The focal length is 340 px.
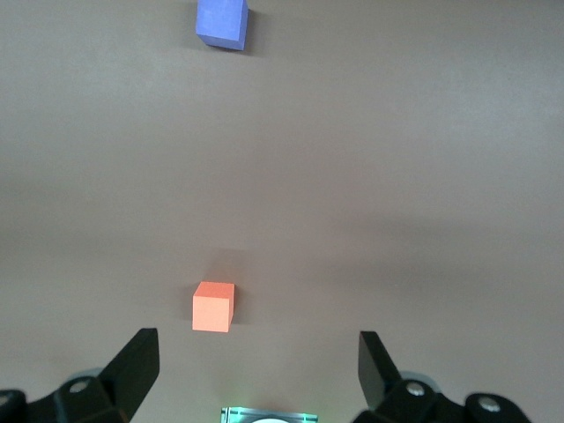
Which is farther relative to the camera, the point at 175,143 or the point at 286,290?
the point at 286,290

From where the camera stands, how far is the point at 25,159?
21.99 inches

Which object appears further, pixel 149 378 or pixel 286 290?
pixel 286 290

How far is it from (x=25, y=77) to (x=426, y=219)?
2.268 feet

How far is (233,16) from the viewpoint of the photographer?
45.3cm

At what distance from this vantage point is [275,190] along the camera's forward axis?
1.890 ft

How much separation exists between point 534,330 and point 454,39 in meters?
0.55

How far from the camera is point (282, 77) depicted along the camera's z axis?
53.3 cm

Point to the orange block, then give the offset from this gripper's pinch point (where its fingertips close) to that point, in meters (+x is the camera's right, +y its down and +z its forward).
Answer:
[212,307], offset (-0.108, 0.097, 0.401)

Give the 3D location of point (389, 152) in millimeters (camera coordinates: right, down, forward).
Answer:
(173, -101, 562)

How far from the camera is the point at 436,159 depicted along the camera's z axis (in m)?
0.57

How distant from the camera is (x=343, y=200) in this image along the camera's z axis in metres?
0.58

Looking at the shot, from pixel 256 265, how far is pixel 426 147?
1.155ft

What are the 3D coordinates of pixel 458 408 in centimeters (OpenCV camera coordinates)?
(5.3, 5.9, 10.2)

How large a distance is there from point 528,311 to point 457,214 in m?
0.25

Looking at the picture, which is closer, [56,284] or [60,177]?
[60,177]

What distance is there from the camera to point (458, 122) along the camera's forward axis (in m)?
0.55

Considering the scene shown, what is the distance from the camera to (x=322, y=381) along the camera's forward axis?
26.39 inches

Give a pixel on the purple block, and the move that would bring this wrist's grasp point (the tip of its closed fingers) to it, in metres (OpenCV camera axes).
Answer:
(221, 22), offset (-0.073, -0.315, 0.291)
